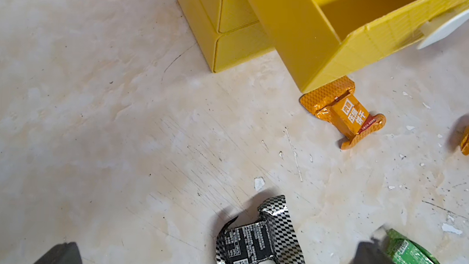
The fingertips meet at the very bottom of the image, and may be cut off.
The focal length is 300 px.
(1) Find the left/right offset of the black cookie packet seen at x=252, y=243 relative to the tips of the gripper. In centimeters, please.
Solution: 3.9 centimeters right.
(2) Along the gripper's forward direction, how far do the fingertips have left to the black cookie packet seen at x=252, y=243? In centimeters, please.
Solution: Around 12.5 centimeters.
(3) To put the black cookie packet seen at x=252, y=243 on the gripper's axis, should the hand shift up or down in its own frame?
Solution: Down.
